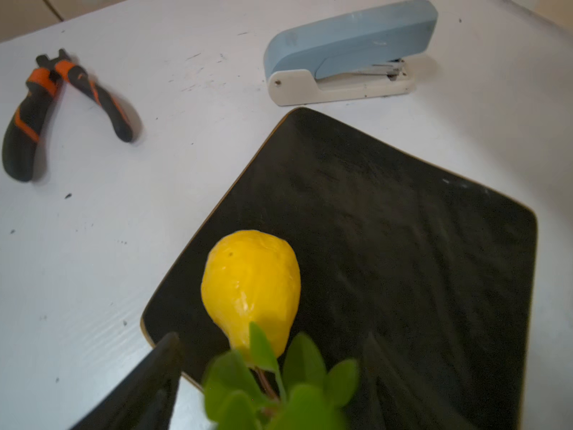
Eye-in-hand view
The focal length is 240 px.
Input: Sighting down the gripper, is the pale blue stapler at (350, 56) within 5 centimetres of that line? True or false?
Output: false
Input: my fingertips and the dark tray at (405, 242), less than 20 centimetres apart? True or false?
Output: true
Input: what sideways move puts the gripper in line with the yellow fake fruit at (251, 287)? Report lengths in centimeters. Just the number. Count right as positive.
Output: -0.9
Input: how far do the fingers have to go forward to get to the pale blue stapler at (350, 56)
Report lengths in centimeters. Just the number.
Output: 18.0
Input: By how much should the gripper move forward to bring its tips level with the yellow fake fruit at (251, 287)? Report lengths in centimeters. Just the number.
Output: 2.6
